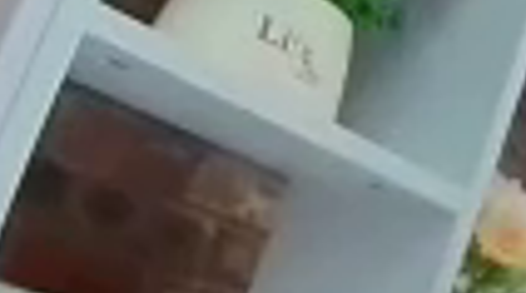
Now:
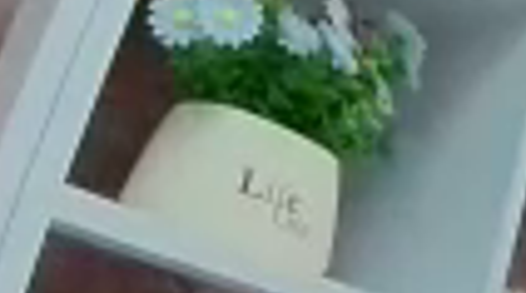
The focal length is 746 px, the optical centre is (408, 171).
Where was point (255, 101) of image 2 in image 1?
out of view
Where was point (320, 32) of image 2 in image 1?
out of view
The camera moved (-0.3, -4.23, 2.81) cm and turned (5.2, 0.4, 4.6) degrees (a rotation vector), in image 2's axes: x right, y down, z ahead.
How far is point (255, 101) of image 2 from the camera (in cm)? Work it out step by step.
Match in image 1: out of view, so can't triangulate
Depth ~ 43.0 cm
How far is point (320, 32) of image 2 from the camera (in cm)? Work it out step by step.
Match in image 1: out of view, so can't triangulate
Depth ~ 42.6 cm
